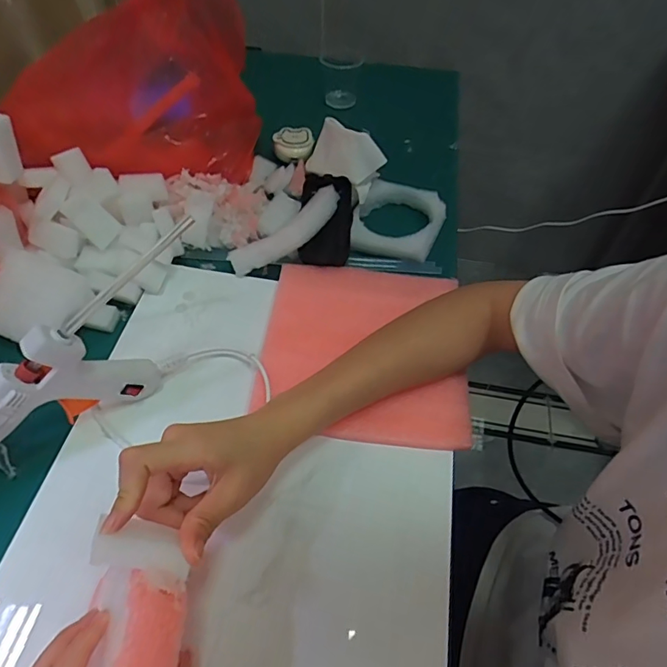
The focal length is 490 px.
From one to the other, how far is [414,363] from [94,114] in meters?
0.41

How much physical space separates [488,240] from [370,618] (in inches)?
50.14

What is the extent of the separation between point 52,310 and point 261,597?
28.8cm

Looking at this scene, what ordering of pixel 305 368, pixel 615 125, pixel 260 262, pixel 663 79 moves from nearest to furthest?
pixel 305 368, pixel 260 262, pixel 663 79, pixel 615 125

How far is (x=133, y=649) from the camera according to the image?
0.746 feet

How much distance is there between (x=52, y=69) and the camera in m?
0.46

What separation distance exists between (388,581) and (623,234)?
1281 mm

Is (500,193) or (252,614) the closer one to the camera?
(252,614)

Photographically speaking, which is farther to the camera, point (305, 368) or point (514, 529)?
point (514, 529)

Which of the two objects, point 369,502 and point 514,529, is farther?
point 514,529

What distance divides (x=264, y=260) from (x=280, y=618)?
0.30m

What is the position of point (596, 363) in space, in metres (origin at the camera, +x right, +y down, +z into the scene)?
(0.166, 0.019, 0.306)

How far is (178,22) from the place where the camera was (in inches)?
17.33

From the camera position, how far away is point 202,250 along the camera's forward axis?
0.49 metres

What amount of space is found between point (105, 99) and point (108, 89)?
0.01 metres

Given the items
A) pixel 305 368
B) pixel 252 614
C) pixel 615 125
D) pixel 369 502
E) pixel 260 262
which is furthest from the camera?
pixel 615 125

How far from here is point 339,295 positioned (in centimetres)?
45.4

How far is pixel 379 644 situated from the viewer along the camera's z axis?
1.019 feet

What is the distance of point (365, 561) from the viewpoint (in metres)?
0.33

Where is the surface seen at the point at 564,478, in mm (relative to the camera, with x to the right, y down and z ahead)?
(574, 359, 1204)

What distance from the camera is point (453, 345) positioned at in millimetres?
378

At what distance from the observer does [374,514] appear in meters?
0.35

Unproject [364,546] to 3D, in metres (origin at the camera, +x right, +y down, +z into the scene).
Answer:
(0.022, 0.149, 0.340)
